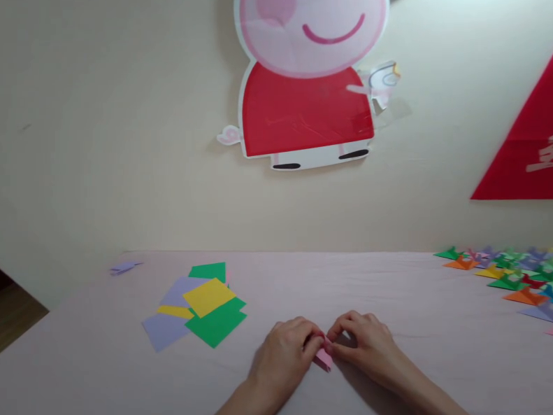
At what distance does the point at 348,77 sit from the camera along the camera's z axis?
347 mm

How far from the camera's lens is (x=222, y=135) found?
0.410m

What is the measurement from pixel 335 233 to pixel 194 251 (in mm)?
391

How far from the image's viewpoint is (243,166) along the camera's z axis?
1.487 ft

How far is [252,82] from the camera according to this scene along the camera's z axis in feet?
1.163

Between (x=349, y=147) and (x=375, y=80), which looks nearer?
(x=375, y=80)

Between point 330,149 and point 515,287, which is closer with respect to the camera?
point 330,149

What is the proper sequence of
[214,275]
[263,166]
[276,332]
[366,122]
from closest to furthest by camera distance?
[276,332]
[366,122]
[263,166]
[214,275]

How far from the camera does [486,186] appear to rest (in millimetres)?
482

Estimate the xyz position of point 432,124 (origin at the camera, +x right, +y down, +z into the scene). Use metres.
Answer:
(0.273, -0.195, 0.405)

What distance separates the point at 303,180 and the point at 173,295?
43.2cm

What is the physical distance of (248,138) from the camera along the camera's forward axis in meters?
0.414

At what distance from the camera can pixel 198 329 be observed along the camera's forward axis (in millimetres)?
388

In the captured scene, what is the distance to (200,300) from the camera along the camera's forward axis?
44.7 centimetres

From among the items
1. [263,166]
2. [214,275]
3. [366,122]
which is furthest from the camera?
[214,275]

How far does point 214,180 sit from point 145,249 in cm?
35.0

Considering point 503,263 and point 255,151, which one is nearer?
point 255,151

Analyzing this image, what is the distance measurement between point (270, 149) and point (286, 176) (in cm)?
8.1

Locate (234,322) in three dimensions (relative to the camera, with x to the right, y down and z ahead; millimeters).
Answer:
(-79, 281, 403)

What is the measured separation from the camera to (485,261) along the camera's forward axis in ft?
1.826

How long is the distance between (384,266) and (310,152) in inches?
15.43

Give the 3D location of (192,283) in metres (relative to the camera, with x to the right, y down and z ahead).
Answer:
(-0.197, 0.234, 0.501)

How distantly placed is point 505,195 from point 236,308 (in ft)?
2.102
